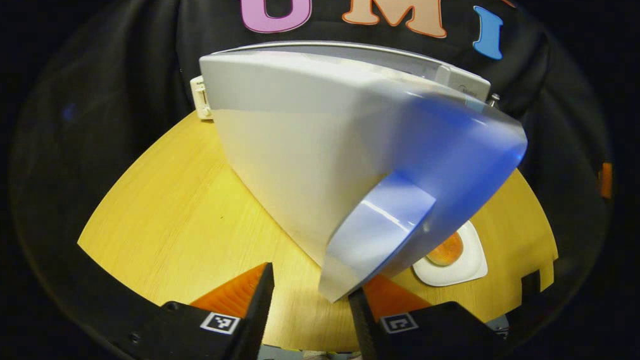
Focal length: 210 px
<question>Could you figure out which of the point at (442, 76) and the point at (390, 287) is farther away?
Options: the point at (390, 287) | the point at (442, 76)</question>
<answer>the point at (442, 76)</answer>
<question>Depth estimate for the point at (293, 248), please.
Options: 0.162 meters | 0.256 meters</question>
<answer>0.256 meters</answer>
<question>Need depth of the point at (230, 100) from the camera.
Options: 0.103 meters | 0.177 meters</question>
<answer>0.177 meters</answer>
<question>Give the depth of the point at (264, 299) relative to the camera.
Options: 0.095 meters | 0.150 meters</question>
<answer>0.095 meters</answer>
